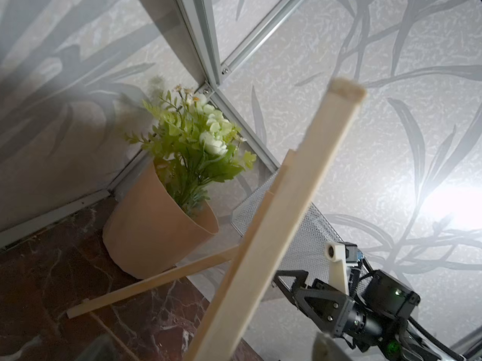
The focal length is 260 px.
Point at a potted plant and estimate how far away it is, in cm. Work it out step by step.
Location: (163, 220)
Opposite edges: (125, 271), (213, 106)
Size in the image = sqrt((213 - 125)^2 + (271 - 106)^2) = 187 px
Actual size: about 34.3 cm
Depth = focal length * actual size / size in the image = 260 * 34.3 / 187 = 47.7 cm
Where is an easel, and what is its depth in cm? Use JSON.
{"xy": [249, 282], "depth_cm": 6.4}
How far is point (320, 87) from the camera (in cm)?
65.8
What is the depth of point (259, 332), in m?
0.823
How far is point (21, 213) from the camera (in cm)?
40.4
